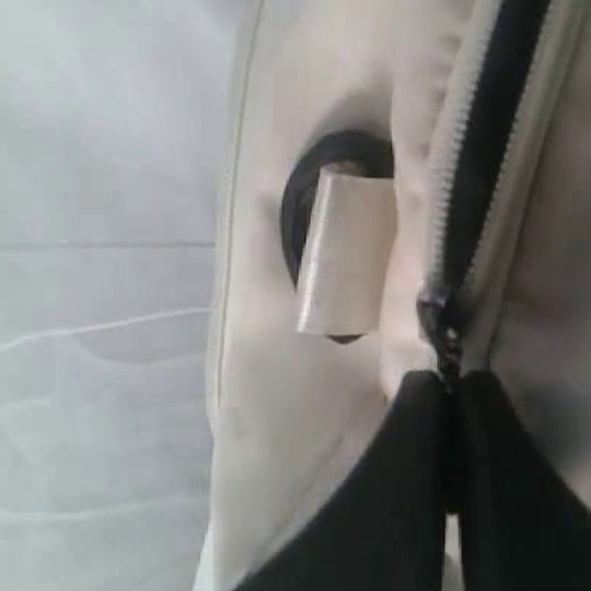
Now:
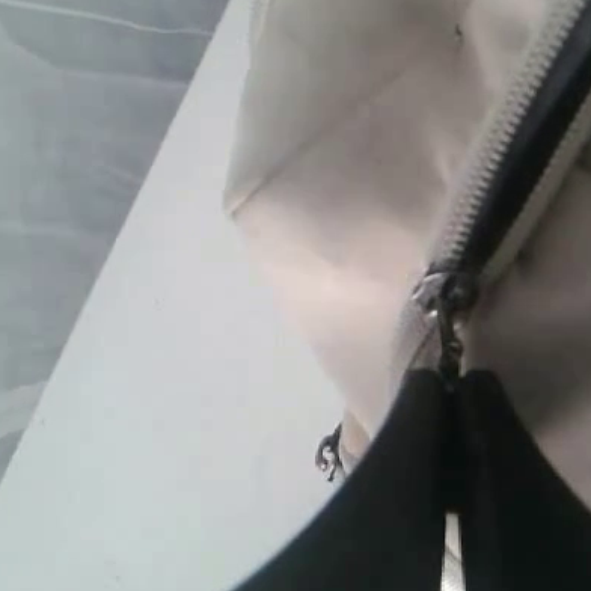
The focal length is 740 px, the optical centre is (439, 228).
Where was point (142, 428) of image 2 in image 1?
out of view
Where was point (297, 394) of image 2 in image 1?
out of view
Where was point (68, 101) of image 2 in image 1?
[157, 389]
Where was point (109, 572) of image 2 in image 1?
out of view
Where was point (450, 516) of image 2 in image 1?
on the gripper
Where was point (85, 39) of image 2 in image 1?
[161, 335]
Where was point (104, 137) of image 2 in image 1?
[194, 409]
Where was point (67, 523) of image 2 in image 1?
out of view
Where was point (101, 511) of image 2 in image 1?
out of view
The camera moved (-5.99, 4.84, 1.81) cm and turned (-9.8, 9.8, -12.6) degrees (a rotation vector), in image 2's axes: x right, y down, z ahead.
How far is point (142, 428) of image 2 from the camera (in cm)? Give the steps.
In image 1: out of view, so can't triangulate
Depth by eye ≈ 44.6 cm
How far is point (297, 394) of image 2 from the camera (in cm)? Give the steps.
In image 1: out of view, so can't triangulate
Depth by eye ≈ 39.8 cm
